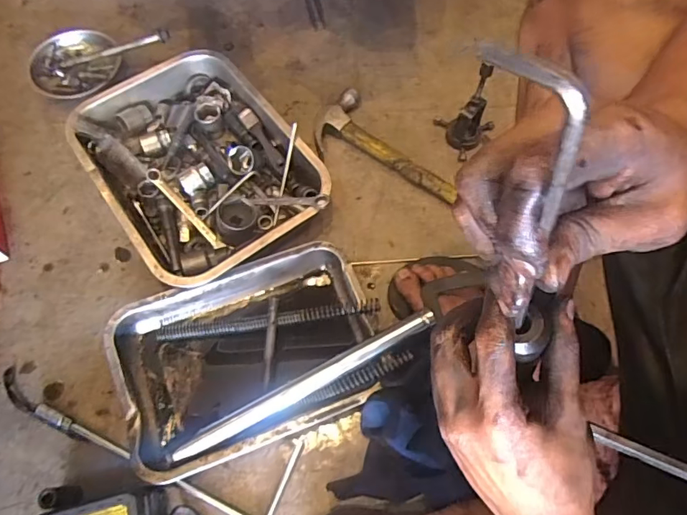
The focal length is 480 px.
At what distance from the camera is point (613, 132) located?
17.1 centimetres

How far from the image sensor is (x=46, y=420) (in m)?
0.581

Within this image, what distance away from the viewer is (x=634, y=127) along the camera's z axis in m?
0.174

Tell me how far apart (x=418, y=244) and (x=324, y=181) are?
16.1cm

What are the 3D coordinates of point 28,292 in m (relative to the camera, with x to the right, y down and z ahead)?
(-0.433, 0.048, 0.665)

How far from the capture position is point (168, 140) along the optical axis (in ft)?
2.430

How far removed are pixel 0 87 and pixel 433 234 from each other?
79.3 centimetres

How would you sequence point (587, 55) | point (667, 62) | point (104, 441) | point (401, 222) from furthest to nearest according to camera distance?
point (401, 222) → point (104, 441) → point (587, 55) → point (667, 62)

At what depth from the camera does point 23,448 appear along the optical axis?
57.8cm

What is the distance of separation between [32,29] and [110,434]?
2.562 feet

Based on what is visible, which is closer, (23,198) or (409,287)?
(409,287)

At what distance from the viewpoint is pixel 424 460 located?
0.507 meters

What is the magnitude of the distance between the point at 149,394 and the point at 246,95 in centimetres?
45.1

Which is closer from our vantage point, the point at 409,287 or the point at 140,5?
the point at 409,287

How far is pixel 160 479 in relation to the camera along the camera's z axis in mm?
518

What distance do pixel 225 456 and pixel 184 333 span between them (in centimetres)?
16.7

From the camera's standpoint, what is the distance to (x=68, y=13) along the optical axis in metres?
0.939

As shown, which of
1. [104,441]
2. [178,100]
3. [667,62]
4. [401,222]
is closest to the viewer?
[667,62]

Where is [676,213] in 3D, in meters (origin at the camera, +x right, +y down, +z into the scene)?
(0.129, -0.017, 0.187)

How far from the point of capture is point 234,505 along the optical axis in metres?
0.549

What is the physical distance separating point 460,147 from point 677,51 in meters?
0.502

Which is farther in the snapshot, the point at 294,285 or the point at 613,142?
the point at 294,285

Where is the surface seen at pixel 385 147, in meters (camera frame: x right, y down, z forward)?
(0.065, -0.170, 0.743)
